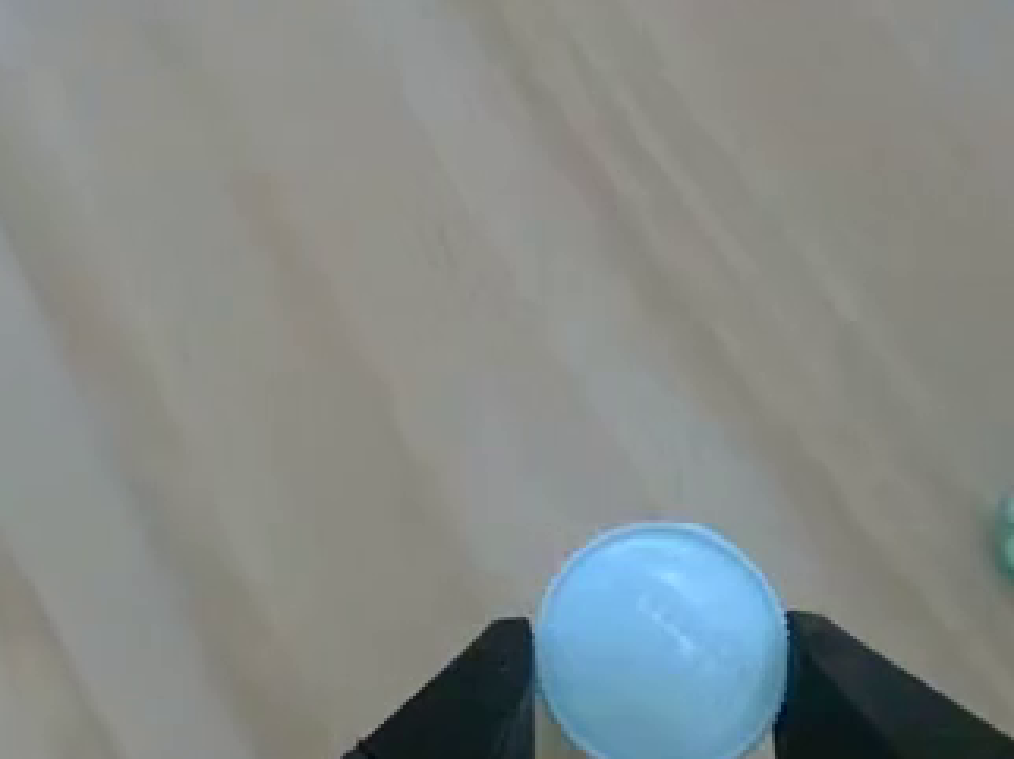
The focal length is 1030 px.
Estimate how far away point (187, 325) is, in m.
0.18
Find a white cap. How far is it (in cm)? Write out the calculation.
Position in the image: (666, 622)
Endpoints: (536, 651), (785, 651)
Size in pixels = 785 − 536 = 249 px
Actual size ≈ 2.4 cm
Distance = focal length × actual size / size in pixels = 1030 × 2.4 / 249 = 9.9 cm
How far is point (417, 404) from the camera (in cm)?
17.5
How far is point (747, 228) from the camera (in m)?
0.19
